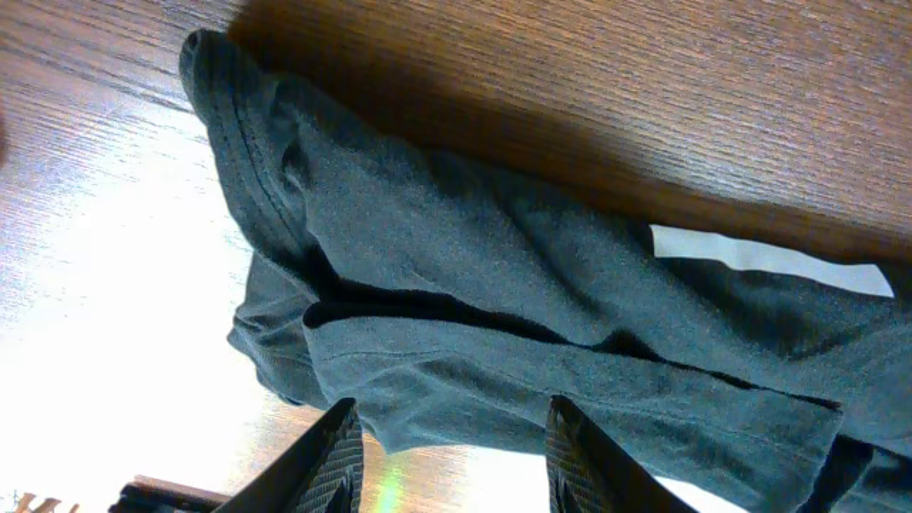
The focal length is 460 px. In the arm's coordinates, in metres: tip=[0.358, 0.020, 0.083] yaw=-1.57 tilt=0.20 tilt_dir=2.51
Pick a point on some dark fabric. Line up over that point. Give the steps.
Dark fabric: pixel (458, 299)
Spot straight below the gripper: (479, 248)
Gap right in the image ~ -0.007 m
Gap up in the image ~ -0.026 m
Image right, in the arm's axes = (cos(yaw), sin(yaw)) = (cos(-1.57), sin(-1.57)) = (0.001, -1.000)
Image up, in the arm's axes = (-sin(yaw), cos(yaw)) = (1.000, 0.001)
Move = gap right * image right + gap up * image up = -0.007 * (0.001, -1.000) + (-0.026) * (1.000, 0.001) = (-0.026, 0.007) m
Goal = tip + move = (0.358, 0.020) + (-0.026, 0.007) = (0.332, 0.027) m
Distance to move = sqrt((-0.026)**2 + 0.007**2) = 0.027 m
Lined up before the move (within 0.02 m)? 0.027 >= 0.02, so no
